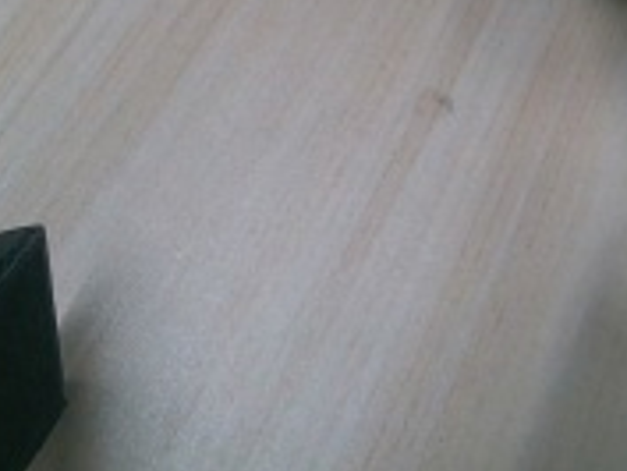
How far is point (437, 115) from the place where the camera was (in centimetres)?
12.2

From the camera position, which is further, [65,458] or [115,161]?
[115,161]

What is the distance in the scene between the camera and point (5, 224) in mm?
111

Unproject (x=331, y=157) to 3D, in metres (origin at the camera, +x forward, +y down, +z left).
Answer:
(0.118, -0.012, -0.003)

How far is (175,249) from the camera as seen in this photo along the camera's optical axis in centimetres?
11.0

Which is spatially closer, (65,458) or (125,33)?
(65,458)

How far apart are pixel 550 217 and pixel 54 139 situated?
7.6 centimetres

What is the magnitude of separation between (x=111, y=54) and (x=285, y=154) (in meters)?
0.035

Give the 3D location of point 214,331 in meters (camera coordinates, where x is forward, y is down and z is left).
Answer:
(0.105, 0.013, 0.014)

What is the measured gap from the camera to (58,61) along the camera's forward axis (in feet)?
0.411

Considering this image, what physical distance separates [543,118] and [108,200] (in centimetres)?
6.9

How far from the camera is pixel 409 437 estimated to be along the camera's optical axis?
0.326 feet

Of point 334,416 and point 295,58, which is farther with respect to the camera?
point 295,58

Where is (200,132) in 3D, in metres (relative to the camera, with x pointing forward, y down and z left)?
(0.120, -0.016, 0.018)

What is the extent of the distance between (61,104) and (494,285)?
7.2 centimetres

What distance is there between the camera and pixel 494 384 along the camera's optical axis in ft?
0.337

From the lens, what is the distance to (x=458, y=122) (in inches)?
4.80

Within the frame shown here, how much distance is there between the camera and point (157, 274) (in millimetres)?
109

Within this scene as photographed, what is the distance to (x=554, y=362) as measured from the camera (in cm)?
10.4

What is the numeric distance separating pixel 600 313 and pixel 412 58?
0.051 meters

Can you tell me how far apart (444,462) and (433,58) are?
65 mm
